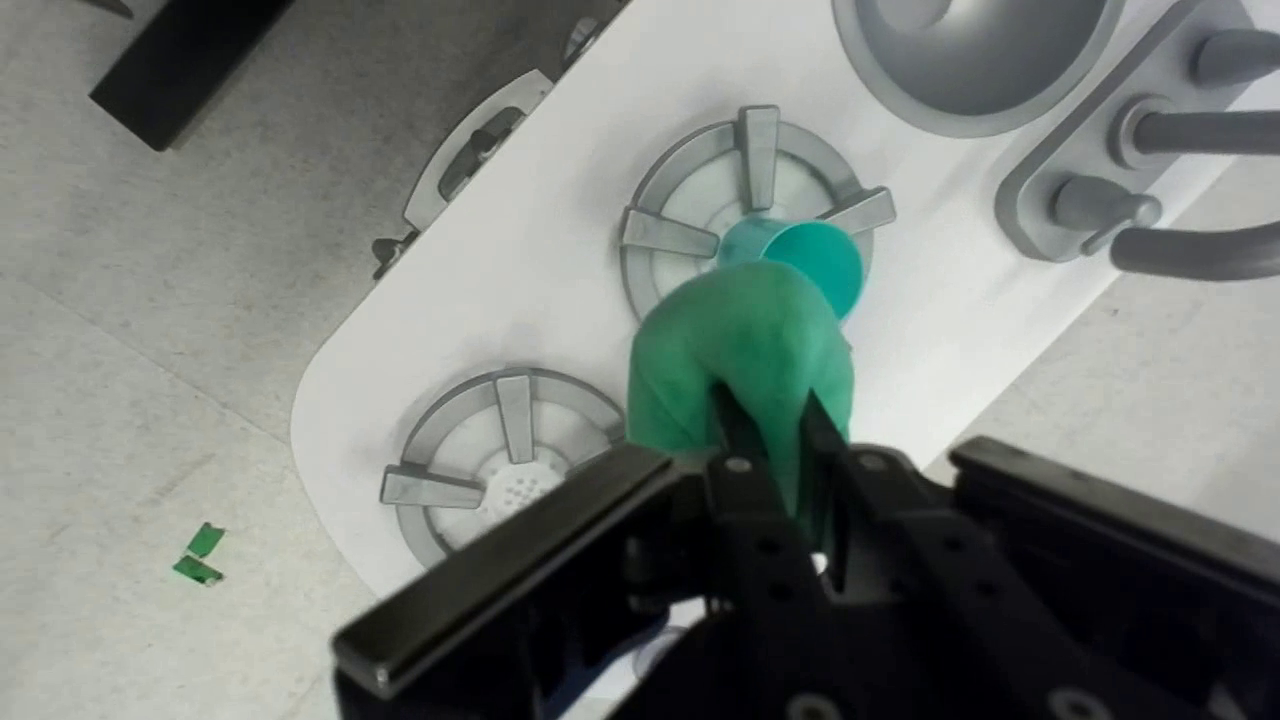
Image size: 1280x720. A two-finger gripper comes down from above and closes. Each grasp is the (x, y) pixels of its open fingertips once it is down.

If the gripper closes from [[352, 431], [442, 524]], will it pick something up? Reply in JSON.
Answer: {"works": false, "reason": "slips"}

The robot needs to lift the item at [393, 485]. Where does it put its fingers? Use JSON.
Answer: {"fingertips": [[417, 518], [440, 451]]}

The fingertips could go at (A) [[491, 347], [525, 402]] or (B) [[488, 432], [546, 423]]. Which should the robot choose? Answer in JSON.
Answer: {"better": "B", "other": "finger_hits_object"}

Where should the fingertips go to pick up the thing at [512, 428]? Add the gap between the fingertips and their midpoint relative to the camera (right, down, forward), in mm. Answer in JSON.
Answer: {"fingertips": [[475, 420], [553, 415]], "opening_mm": 39, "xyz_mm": [-63, 27, 365]}

